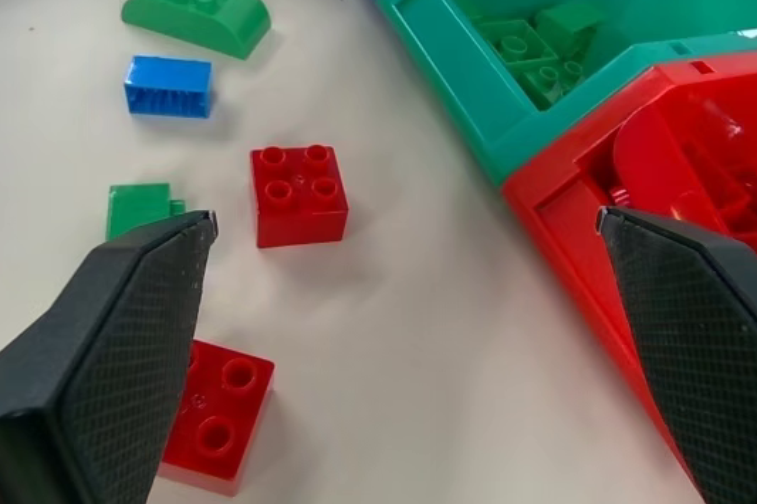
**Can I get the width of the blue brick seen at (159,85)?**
I'd estimate 32mm.

